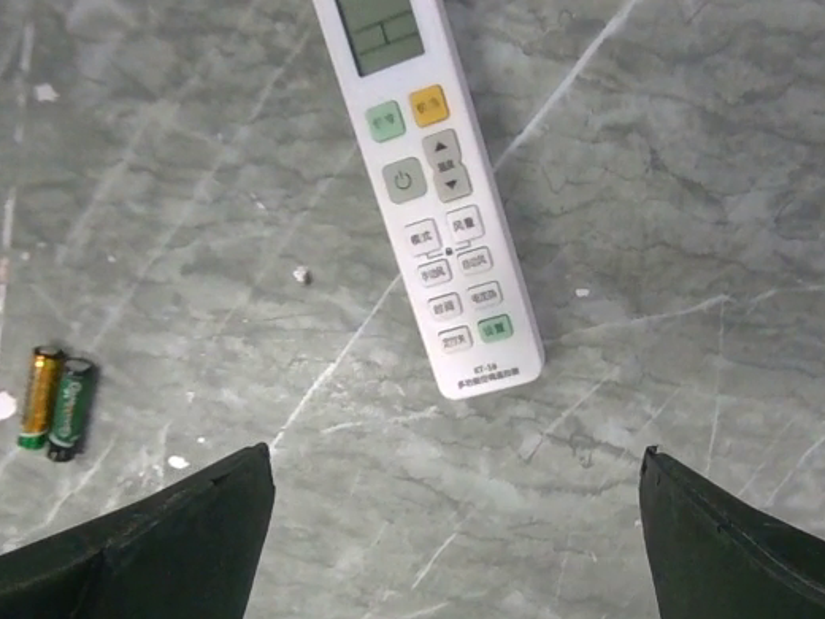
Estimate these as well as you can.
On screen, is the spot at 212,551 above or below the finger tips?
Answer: below
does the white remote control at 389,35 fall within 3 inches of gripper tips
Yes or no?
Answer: no
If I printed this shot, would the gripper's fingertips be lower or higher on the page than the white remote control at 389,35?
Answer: lower
